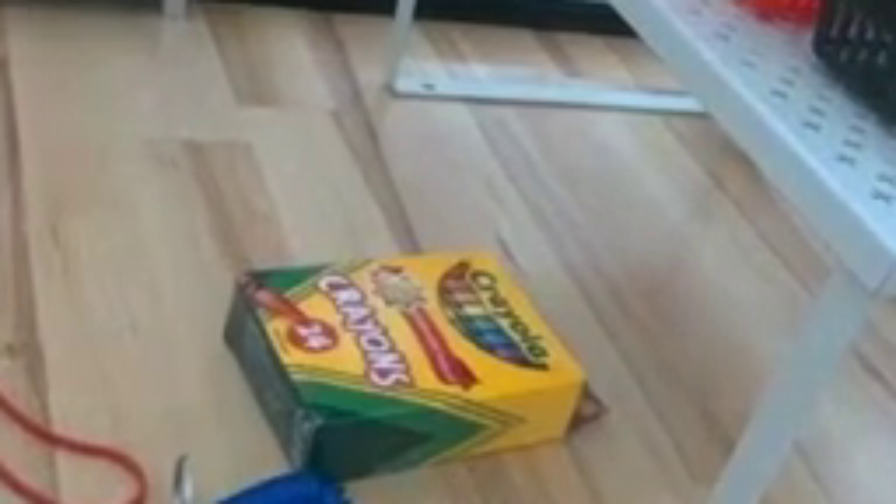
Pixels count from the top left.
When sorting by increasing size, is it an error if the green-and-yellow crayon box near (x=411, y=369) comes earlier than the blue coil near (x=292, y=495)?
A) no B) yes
B) yes
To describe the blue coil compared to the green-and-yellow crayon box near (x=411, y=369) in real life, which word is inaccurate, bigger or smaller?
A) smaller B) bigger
B) bigger
